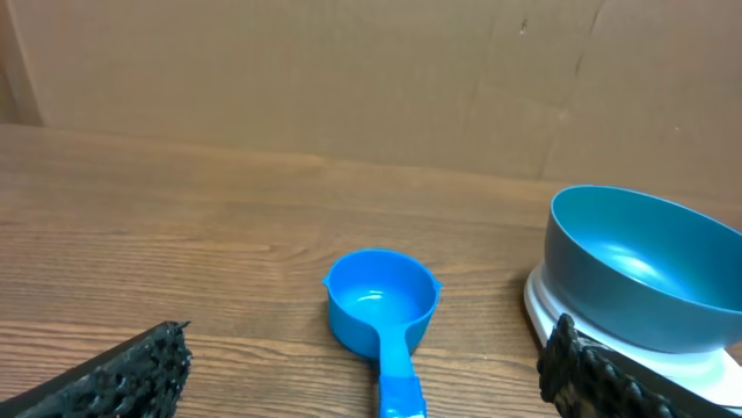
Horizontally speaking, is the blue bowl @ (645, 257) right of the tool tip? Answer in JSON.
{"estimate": true}
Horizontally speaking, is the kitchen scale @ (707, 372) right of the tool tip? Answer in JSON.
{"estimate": true}
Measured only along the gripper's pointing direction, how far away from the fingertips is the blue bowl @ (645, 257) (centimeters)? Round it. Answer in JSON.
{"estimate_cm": 24}
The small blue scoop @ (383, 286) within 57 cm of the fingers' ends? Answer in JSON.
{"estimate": true}
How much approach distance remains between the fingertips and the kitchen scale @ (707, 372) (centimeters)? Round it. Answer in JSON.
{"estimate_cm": 13}
